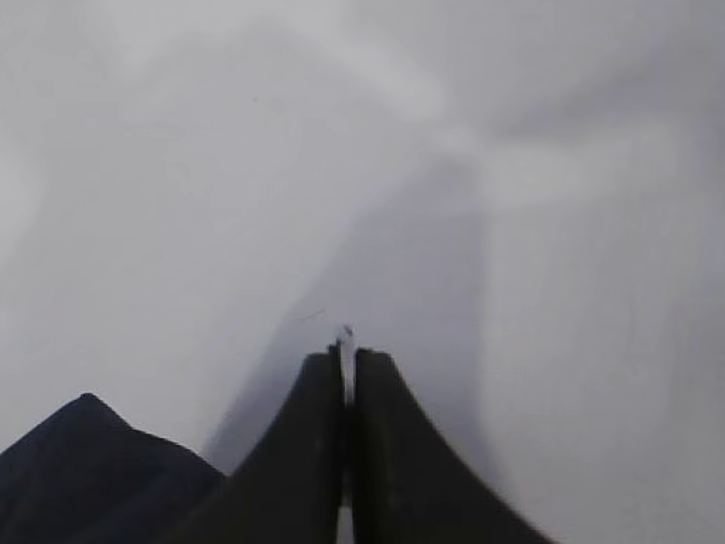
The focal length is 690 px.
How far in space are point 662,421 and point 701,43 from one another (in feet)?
0.427

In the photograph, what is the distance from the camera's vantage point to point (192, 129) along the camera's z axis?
1.055 feet

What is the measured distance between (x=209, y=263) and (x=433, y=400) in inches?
4.58

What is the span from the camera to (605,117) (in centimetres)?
25.0

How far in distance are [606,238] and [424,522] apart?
0.193 metres

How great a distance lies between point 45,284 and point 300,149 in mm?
149

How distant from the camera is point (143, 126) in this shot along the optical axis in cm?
33.4

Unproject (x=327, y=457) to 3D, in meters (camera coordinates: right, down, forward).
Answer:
(-0.004, 0.022, 0.085)

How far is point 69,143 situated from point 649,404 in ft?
0.956

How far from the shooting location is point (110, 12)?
355 mm

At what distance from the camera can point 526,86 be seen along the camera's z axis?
26.4cm

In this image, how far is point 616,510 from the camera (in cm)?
23.3

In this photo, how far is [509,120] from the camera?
0.865 feet

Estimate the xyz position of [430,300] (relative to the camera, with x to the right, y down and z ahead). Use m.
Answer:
(0.026, 0.011, 0.265)

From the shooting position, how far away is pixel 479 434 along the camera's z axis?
25.4cm

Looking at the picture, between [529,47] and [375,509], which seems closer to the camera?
[375,509]

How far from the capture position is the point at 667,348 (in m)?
0.233

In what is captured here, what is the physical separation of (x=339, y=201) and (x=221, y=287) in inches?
2.58

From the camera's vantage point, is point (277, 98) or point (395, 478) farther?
point (277, 98)

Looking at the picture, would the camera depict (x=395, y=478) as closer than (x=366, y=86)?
Yes

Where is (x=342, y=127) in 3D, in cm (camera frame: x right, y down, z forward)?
(-0.8, -6.1, 29.1)
